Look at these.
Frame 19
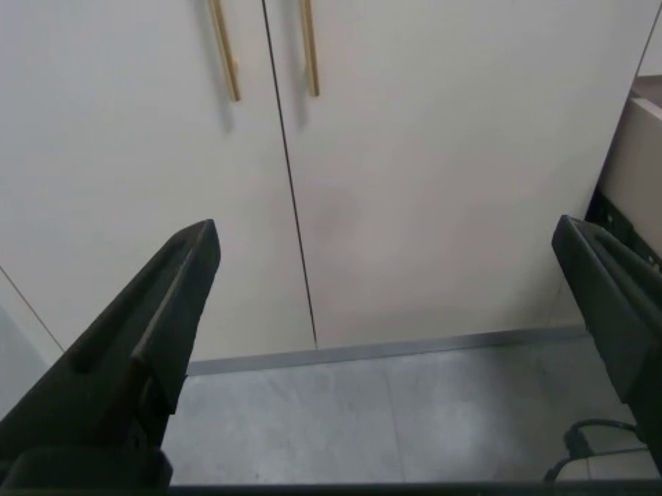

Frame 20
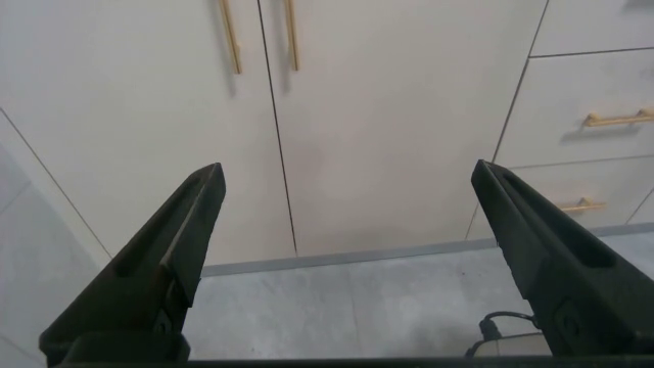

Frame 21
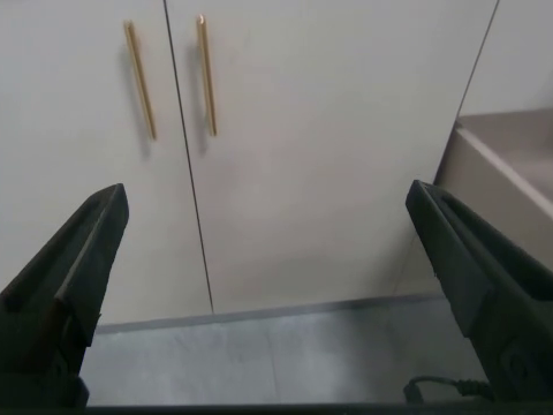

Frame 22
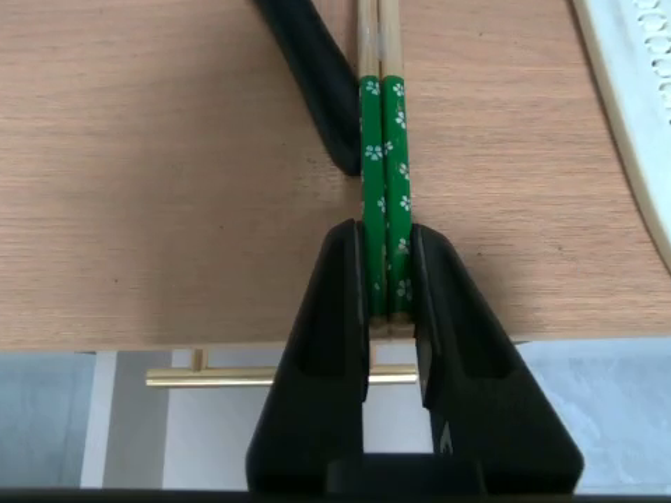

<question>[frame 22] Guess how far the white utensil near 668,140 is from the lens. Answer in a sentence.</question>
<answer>Looking through the camera, the white utensil near 668,140 is about 15.6 cm away.</answer>
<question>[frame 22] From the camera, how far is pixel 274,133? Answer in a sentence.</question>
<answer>Seen from the camera, pixel 274,133 lies at a depth of 16.5 cm.</answer>
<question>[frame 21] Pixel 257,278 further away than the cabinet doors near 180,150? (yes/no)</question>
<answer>yes</answer>
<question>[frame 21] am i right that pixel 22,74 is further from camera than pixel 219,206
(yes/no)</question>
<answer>no</answer>
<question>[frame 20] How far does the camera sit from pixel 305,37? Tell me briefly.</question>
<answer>The range from the camera to pixel 305,37 is 46.1 cm.</answer>
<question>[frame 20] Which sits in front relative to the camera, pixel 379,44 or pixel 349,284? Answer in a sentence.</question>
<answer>Looking at pixel 379,44 and pixel 349,284, what sits nearer the lens is pixel 379,44.</answer>
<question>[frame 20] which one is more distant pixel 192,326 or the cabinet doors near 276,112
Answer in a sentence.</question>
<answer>Between pixel 192,326 and the cabinet doors near 276,112, the more distant from the lens is pixel 192,326.</answer>
